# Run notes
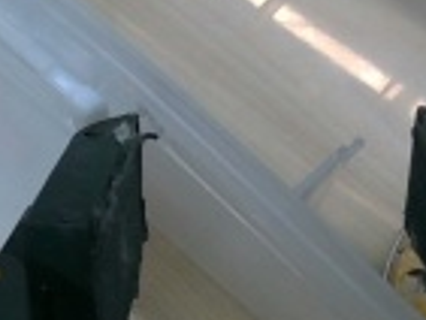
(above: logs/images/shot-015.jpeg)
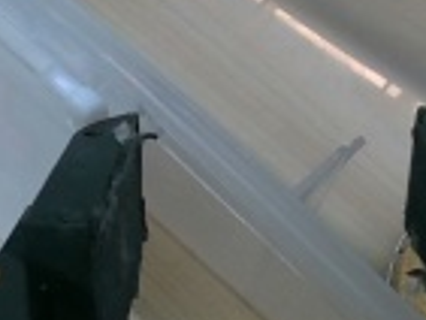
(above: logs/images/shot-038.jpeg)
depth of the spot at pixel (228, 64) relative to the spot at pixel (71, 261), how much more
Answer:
13.9 cm
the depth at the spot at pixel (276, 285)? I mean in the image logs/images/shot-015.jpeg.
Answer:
18.0 cm
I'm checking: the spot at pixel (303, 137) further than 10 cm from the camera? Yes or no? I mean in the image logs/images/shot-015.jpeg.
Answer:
yes
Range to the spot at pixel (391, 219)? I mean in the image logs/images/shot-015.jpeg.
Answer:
19.2 cm
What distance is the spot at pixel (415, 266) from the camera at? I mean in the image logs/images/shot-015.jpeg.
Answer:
18.6 cm
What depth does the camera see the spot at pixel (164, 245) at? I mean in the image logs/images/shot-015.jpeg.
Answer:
18.9 cm
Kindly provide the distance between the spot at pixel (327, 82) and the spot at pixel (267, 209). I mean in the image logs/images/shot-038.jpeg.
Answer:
4.7 cm
